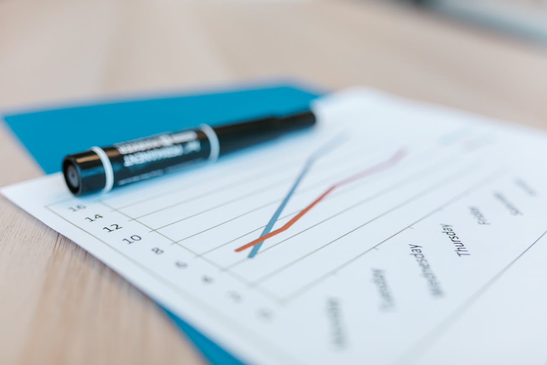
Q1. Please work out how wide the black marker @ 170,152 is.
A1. 0.015 m

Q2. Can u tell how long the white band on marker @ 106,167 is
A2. 0.017 m

